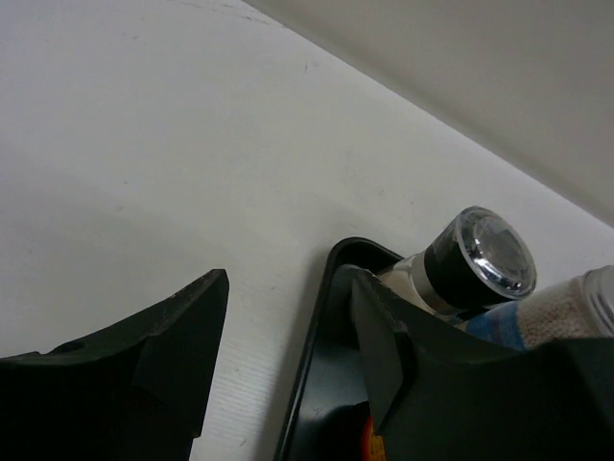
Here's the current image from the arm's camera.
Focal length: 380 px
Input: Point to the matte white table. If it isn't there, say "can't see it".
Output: <193, 144>
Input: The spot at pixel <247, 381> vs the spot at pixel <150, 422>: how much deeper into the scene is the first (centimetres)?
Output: 17.8 cm more distance.
